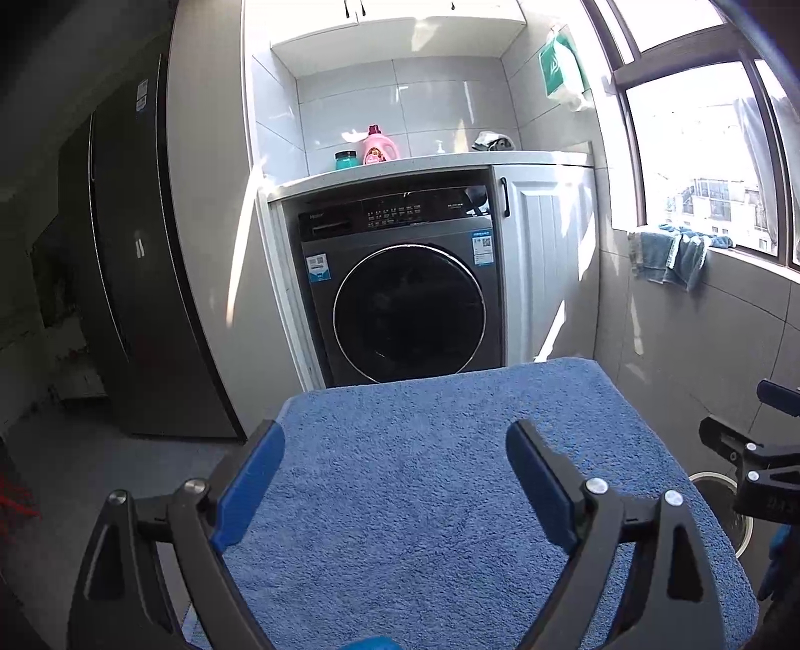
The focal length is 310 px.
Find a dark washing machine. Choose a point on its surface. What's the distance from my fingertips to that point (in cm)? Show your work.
Where the fingertips would meet: at (394, 417), depth ≈ 13.1 cm
Dark washing machine: at (405, 299), depth ≈ 92.3 cm
Forward = object depth - fingertip depth = 92.3 - 13.1 = 79.2 cm
Right of the fingertips ≈ 3.0 cm
Down from the fingertips ≈ -14.8 cm
Distance = √(forward² + right² + down²) = √(79.2² + 3.0² + (-14.8)²) = 80.6 cm
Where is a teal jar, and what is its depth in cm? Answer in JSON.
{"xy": [347, 160], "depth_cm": 124.8}
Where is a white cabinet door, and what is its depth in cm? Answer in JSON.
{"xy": [544, 269], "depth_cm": 93.8}
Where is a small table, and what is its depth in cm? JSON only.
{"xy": [449, 474], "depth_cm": 34.8}
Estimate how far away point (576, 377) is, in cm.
46.9
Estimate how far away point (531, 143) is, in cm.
117.6
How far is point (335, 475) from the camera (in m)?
0.37
